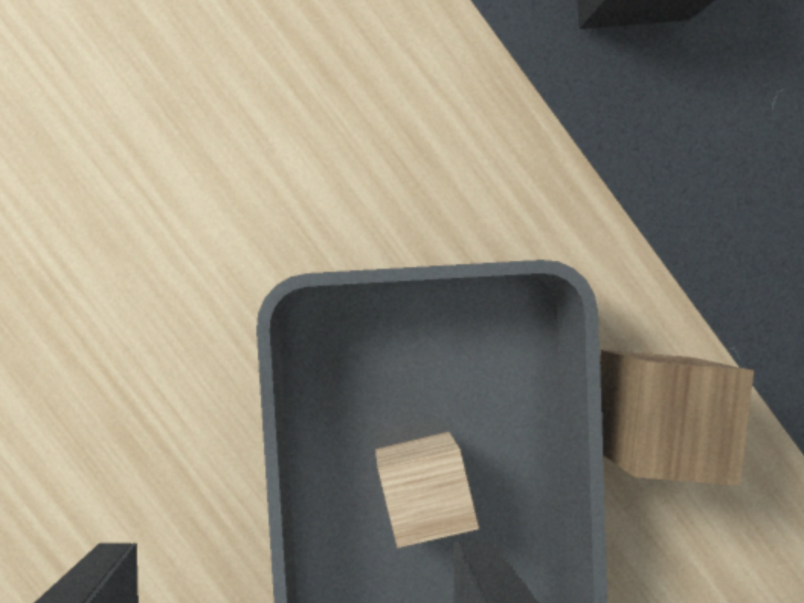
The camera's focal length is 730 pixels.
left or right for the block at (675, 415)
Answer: The answer is right.
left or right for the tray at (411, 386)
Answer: The answer is right.
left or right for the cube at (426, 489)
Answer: The answer is right.
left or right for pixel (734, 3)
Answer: The answer is right.
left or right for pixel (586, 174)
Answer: The answer is right.
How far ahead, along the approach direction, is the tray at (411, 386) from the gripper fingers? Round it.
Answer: Still 13 centimeters.
